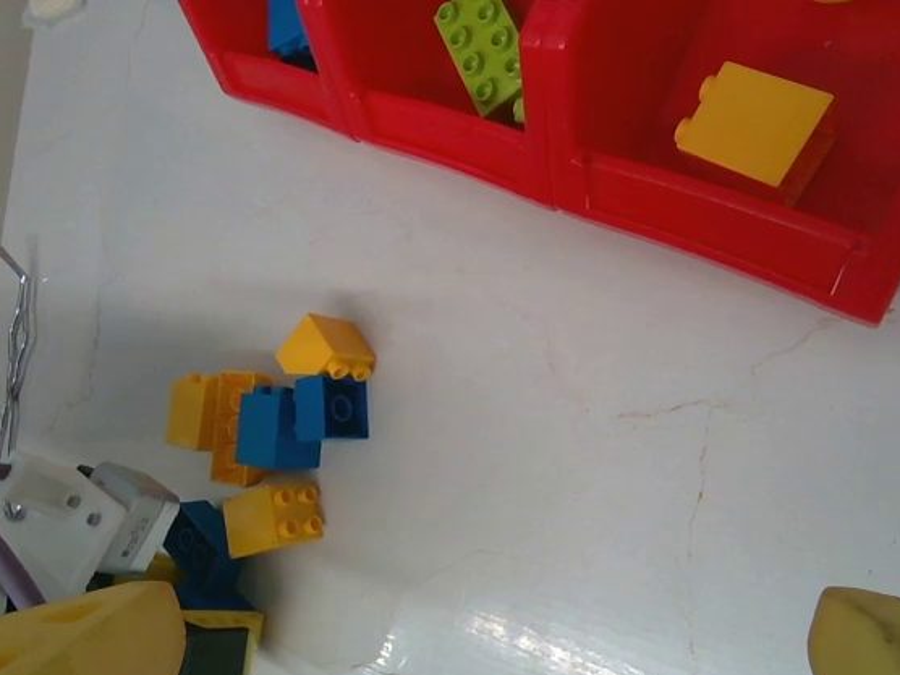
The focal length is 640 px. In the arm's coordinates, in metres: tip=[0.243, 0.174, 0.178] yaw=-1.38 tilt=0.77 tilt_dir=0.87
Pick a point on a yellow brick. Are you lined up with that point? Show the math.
Yellow brick: at (326, 347)
Spot straight below the gripper: (726, 520)
Error right in the picture ≈ -0.177 m
Error up in the picture ≈ 0.075 m
Picture right, in the arm's axes = (cos(yaw), sin(yaw)) = (cos(-1.38), sin(-1.38)) = (0.190, -0.982)
Picture up, in the arm's axes = (-sin(yaw), cos(yaw)) = (0.982, 0.190)
Move = error right · picture right + error up · picture up = -0.177 · (0.190, -0.982) + 0.075 · (0.982, 0.190) = (0.040, 0.188) m
Goal = tip + move = (0.243, 0.174) + (0.040, 0.188) = (0.283, 0.362) m
Length of the move = √(0.040² + 0.188²) = 0.192 m
Lined up (within 0.02 m)? 0.192 ≥ 0.02, so no
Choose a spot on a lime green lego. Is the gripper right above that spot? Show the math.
Lime green lego: at (478, 28)
Spot straight below the gripper: (726, 520)
Error right in the picture ≈ -0.094 m
Error up in the picture ≈ 0.214 m
Picture right, in the arm's axes = (cos(yaw), sin(yaw)) = (cos(-1.38), sin(-1.38)) = (0.190, -0.982)
Picture up, in the arm's axes = (-sin(yaw), cos(yaw)) = (0.982, 0.190)
Move = error right · picture right + error up · picture up = -0.094 · (0.190, -0.982) + 0.214 · (0.982, 0.190) = (0.192, 0.133) m
Goal = tip + move = (0.243, 0.174) + (0.192, 0.133) = (0.435, 0.307) m
Length of the move = √(0.192² + 0.133²) = 0.234 m
Lined up (within 0.02 m)? 0.234 ≥ 0.02, so no
